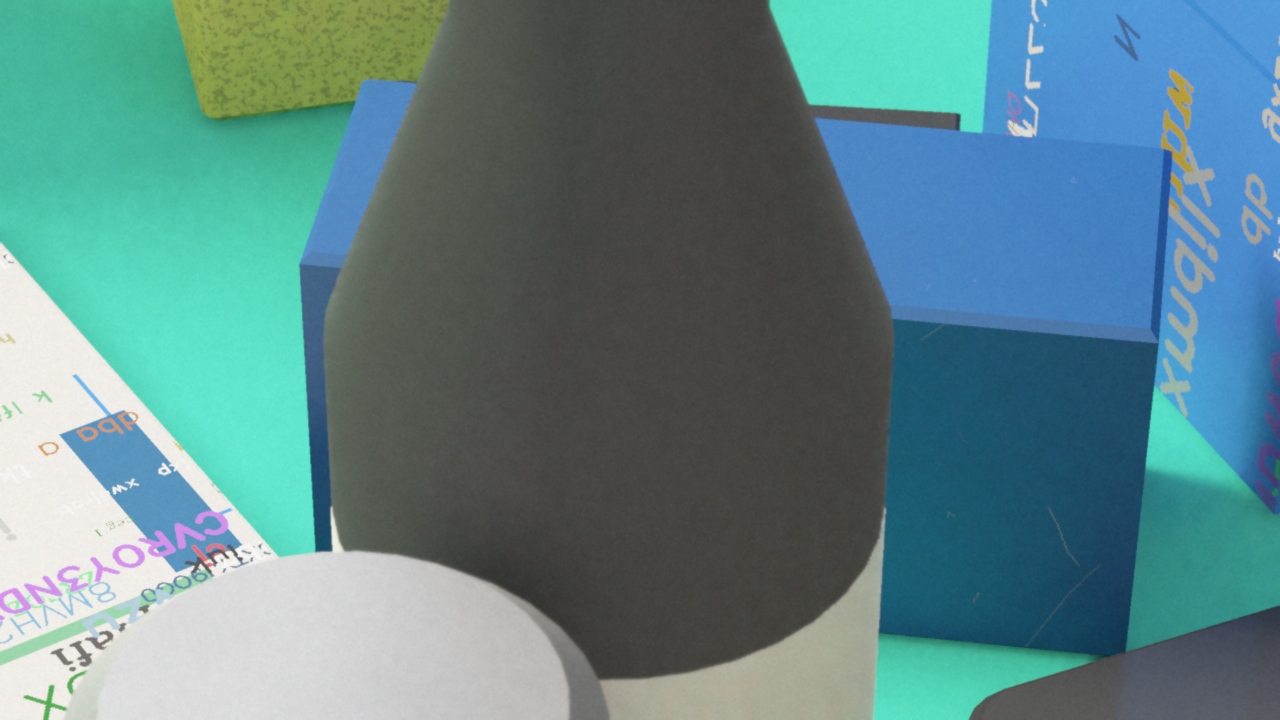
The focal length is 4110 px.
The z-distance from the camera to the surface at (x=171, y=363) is 0.649m.
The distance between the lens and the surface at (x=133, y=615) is 0.564m.
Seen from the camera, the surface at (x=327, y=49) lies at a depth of 0.695m.
